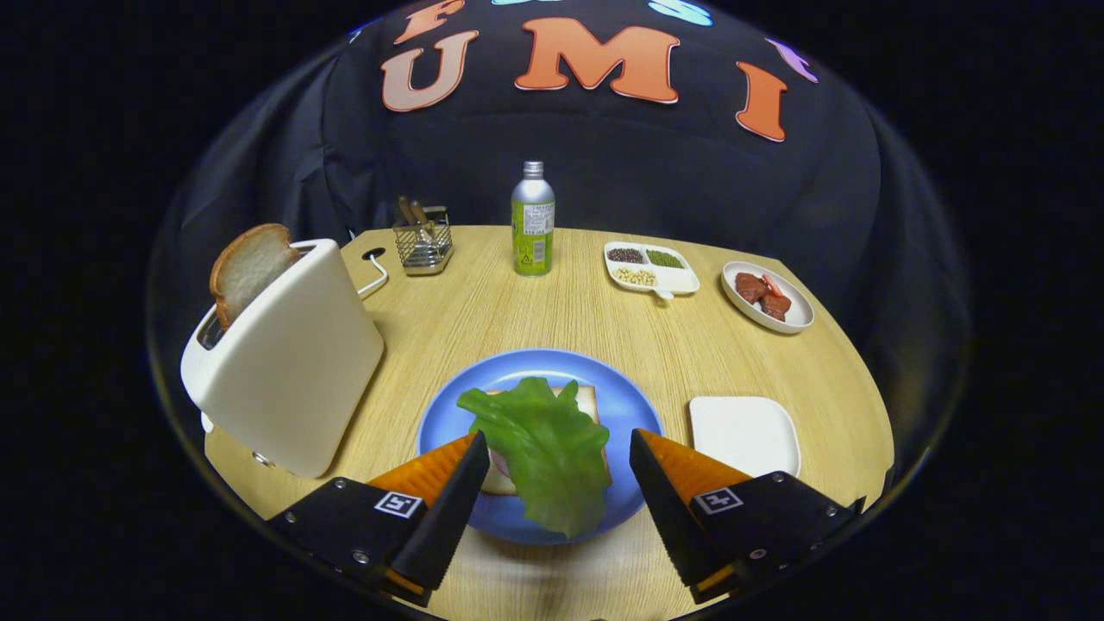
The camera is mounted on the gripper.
Okay, so there's the white toaster at (x=316, y=326). Is the green bottle at (x=535, y=199) closer to the camera than that, or farther?
1. farther
2. closer
1.

Which way across the photo must the green bottle at (x=535, y=199) be dragged so that it reaches the white toaster at (x=316, y=326)? Select right or left.
1. left
2. right
1.

With the round blue plate at (x=626, y=412) as the destination, does the green bottle at (x=535, y=199) travel closer to the camera or farther from the camera?
1. farther
2. closer
2.

Which way across the photo must the white toaster at (x=316, y=326) be dragged so that it reaches the toast slice at (x=496, y=481)? Select right or left.
1. right
2. left
1.

Against the green bottle at (x=535, y=199), is the toast slice at (x=496, y=481) nearer to or farther from the camera? Select closer or farther.
1. farther
2. closer
2.

To reach the white toaster at (x=316, y=326), which way would the round blue plate at (x=626, y=412) need to slide across the image, right or left?
1. right
2. left
2.

Image question: is the green bottle at (x=535, y=199) up or down from the toast slice at (x=496, y=481)?
1. down
2. up
2.

For moving the round blue plate at (x=626, y=412) to the green bottle at (x=535, y=199), state the direction in the image: up or down.
1. down
2. up
2.

